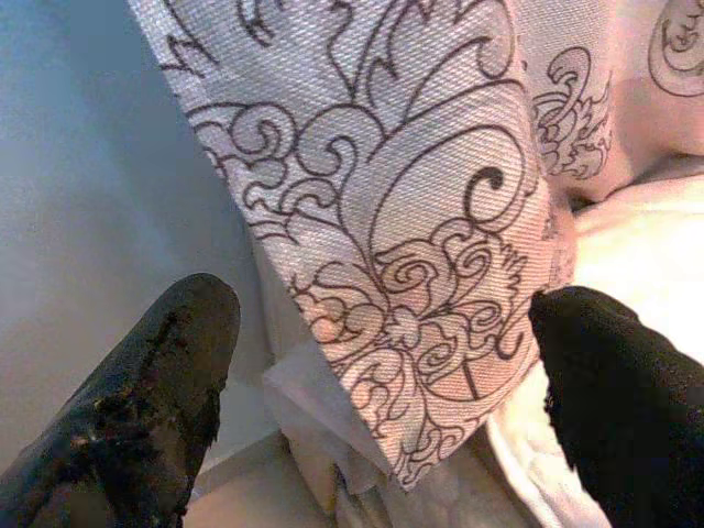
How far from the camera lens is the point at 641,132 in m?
0.318

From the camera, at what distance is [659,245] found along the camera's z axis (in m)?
0.312

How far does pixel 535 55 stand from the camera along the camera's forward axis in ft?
0.639

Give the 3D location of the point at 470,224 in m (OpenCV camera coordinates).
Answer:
(0.042, -0.013, 0.158)

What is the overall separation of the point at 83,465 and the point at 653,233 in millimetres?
366

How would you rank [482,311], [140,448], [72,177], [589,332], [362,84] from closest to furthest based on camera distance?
[140,448], [589,332], [362,84], [482,311], [72,177]

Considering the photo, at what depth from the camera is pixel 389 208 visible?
146mm

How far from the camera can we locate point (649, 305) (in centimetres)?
27.9

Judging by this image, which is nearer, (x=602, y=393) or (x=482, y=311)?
(x=602, y=393)

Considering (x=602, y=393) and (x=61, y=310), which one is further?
(x=61, y=310)

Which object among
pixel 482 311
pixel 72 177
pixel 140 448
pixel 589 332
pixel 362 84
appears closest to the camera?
pixel 140 448

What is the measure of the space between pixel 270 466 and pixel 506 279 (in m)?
0.775

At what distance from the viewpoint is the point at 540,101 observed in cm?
21.3

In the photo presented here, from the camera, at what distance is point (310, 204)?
0.140 meters

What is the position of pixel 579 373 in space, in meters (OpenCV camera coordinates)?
(0.043, 0.021, 0.084)

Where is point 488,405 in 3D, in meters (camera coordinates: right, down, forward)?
(0.066, 0.069, 0.214)

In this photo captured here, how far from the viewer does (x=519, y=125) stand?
5.67 inches

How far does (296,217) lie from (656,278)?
0.265m

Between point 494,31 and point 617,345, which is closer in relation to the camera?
point 617,345

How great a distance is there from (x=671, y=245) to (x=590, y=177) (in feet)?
0.271

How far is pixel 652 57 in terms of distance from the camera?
0.874 ft

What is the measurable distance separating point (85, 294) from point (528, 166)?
36.0 centimetres
